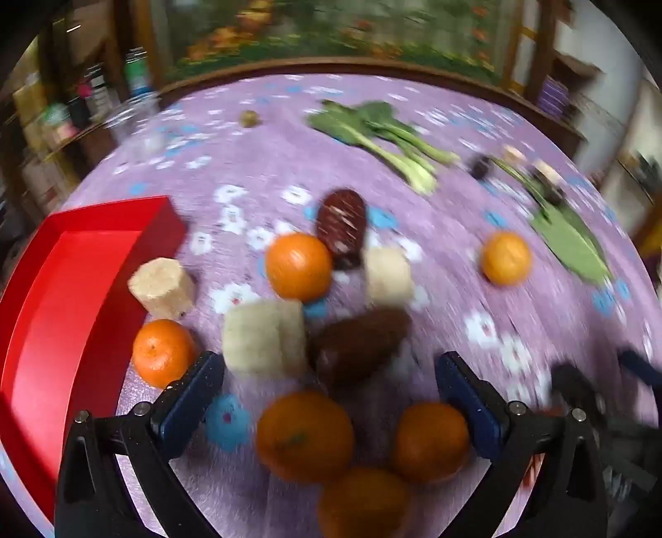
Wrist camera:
[request] Is distance camera to the surface at (143, 330) smaller than 20 cm?
[reply] Yes
[request] Which lies at a shorter distance from the camera: the surface at (238, 173) or the surface at (355, 66)?
[reply] The surface at (238, 173)
[request] The surface at (164, 324) vs the surface at (207, 314), which is nearer the lens?
[reply] The surface at (164, 324)
[request] How far away does the surface at (458, 138) sit from the point where this was shot (cm)?
[reply] 26.8 cm
[request] How far from the camera would you say the surface at (328, 306) is (cm)?
[reply] 13.1 cm
